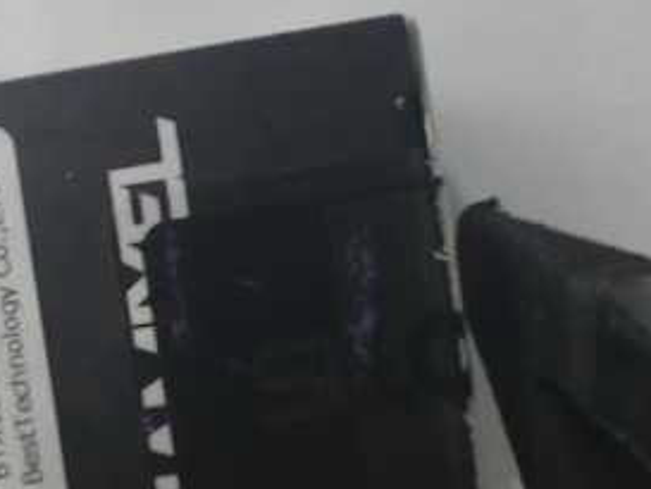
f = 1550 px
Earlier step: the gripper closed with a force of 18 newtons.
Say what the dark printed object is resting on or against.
The dark printed object is against a plain pale surface.
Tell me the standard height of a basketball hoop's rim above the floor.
A standard basketball rim is 10 feet, or about 3.05 metres, above the floor.
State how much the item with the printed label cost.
Can't tell its price from the photo.
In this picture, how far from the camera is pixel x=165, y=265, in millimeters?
131 mm
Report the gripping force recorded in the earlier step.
18 newtons.
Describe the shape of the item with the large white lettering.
It looks rectangular, with straight edges and a square corner.
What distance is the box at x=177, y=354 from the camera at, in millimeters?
131 mm
